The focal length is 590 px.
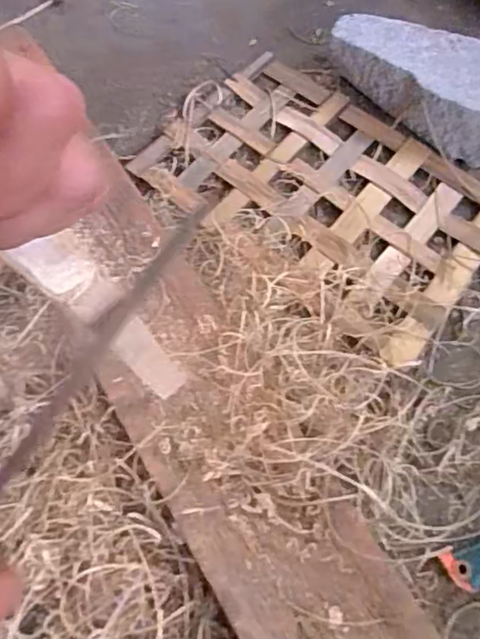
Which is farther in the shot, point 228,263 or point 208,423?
point 228,263

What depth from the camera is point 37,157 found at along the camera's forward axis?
132mm

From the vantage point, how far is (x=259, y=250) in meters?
0.574

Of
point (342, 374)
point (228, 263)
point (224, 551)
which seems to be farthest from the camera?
point (228, 263)

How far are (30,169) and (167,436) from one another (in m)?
0.373

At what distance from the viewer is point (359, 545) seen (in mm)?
449

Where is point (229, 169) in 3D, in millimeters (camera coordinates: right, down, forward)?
(-10, -163, 616)

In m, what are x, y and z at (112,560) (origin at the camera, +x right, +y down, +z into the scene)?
(-0.090, 0.170, 0.484)

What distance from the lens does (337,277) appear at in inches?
21.90

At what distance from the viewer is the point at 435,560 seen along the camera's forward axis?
48.4 cm

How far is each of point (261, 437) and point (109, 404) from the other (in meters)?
0.123

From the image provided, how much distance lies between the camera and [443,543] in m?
0.487

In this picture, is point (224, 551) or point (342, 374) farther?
point (342, 374)

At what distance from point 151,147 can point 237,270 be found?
0.182 m

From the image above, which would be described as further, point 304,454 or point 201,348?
point 201,348

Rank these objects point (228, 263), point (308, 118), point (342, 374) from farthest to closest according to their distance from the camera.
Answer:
1. point (308, 118)
2. point (228, 263)
3. point (342, 374)

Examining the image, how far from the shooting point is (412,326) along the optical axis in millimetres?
540

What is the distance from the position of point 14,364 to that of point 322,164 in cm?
35.2

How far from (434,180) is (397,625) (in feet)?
1.313

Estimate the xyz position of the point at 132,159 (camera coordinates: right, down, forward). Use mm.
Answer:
(-114, -175, 626)

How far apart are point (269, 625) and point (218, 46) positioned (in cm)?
59.2

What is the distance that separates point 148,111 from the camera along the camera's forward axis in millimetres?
658

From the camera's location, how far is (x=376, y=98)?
625 mm
